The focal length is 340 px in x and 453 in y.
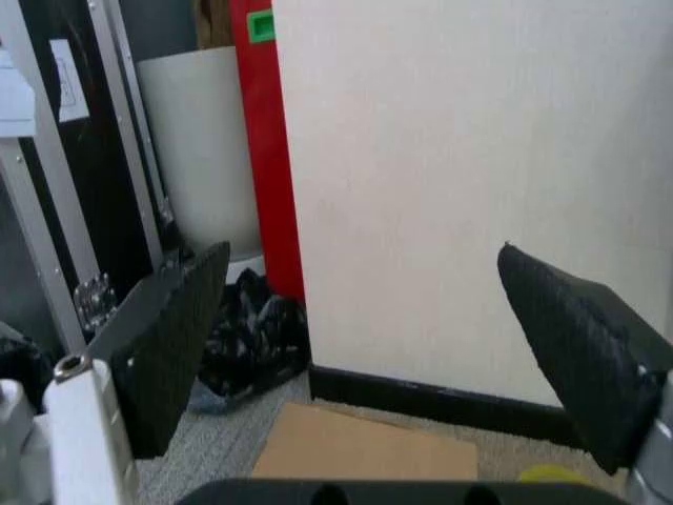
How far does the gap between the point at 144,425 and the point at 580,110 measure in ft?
1.52

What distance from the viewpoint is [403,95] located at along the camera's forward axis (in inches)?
17.33

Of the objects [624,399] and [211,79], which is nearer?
[624,399]

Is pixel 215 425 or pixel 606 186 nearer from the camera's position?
pixel 606 186

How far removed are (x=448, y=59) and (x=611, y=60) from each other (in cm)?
16.5

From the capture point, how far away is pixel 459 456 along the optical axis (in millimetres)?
448

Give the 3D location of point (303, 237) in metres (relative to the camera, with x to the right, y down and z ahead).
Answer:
(-0.052, -0.020, 0.552)

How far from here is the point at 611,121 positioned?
1.226 ft

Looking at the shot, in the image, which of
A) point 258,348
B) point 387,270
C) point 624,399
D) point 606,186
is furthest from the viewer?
point 258,348

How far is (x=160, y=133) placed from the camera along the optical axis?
798mm

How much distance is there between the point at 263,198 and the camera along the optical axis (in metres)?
0.73

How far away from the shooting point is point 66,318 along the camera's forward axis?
0.63 m

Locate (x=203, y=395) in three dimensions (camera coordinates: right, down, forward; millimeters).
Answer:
(-248, 198, 637)

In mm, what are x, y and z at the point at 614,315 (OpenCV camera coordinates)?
(69, 11, 84)

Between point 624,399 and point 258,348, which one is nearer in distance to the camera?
point 624,399

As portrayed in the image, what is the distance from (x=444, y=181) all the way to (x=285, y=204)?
1.165 ft

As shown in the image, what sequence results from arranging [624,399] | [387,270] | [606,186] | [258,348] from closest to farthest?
[624,399] → [606,186] → [387,270] → [258,348]

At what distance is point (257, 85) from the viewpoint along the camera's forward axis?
0.67 meters

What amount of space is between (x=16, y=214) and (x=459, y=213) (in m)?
0.69

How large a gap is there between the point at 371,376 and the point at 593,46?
44.8 cm

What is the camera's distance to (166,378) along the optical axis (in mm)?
84

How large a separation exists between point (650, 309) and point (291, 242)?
57.2cm

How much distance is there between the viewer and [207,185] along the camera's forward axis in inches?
31.51
